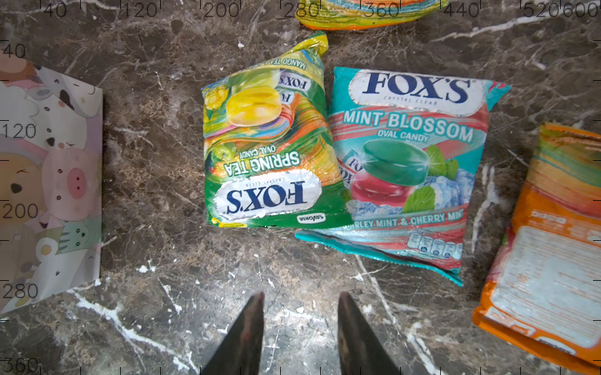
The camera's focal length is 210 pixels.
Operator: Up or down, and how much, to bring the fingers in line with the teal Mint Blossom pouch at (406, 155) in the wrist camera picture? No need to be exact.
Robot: Looks like 0.04m up.
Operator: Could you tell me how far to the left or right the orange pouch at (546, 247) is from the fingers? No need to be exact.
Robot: For the orange pouch at (546, 247): 0.17m to the right.
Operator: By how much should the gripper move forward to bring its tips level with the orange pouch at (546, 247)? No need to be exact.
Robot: About 0.05m.
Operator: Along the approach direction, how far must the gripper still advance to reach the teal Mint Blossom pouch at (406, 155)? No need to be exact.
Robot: Roughly 0.09m.
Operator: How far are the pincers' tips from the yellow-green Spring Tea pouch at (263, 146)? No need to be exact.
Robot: approx 0.12m
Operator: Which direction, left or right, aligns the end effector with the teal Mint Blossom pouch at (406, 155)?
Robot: Should be right.
